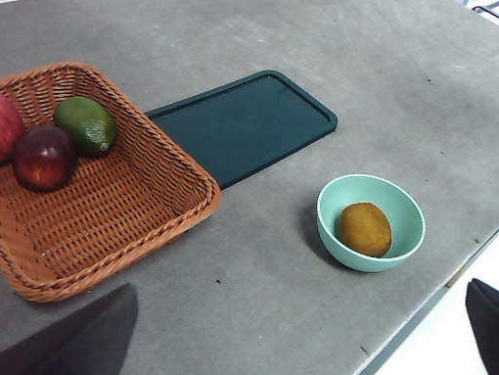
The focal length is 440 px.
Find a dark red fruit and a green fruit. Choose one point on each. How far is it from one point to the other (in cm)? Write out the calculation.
Dark red fruit: at (45, 157), depth ≈ 44.2 cm
Green fruit: at (86, 124), depth ≈ 48.3 cm
Gap in the image plane ≈ 4.3 cm
Depth gap = 48.3 − 44.2 = 4.1 cm
Distance = √(gap in the image plane² + depth gap²) = √(4.3² + 4.1²) = 5.9 cm
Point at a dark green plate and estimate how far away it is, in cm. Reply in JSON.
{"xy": [240, 124], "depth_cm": 61.8}
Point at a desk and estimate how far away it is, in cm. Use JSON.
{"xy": [306, 275], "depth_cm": 47.5}
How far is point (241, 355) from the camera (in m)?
0.403
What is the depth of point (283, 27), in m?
0.834
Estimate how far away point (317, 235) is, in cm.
51.6
